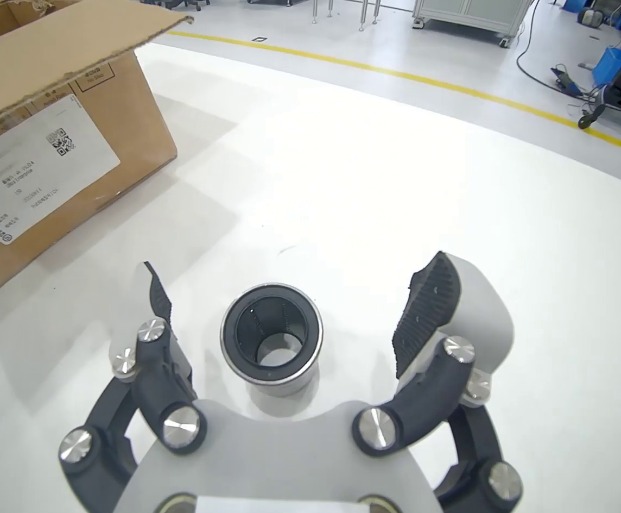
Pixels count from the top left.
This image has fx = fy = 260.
The straight-line distance between the spot at pixel [268, 216] and the white table seen at [388, 191] is 12.9 centimeters.
In the comparison between the spot at pixel [258, 250] and the white table seen at [388, 191], the closer to the camera is the spot at pixel [258, 250].
Relative to the spot at pixel [225, 370], the spot at pixel [485, 80] is further back by 166.3 centimeters.
A string stretched from the spot at pixel [42, 308] to the spot at pixel [225, 370] would measure 17.9 centimeters.
The spot at pixel [409, 238] is at a depth of 24.6 centimeters.
Taking depth into account, the spot at pixel [485, 80] and the spot at pixel [10, 312] are 262.2 centimeters apart.
From where the picture was taken, the spot at pixel [268, 216] is about 25.9 centimeters away.
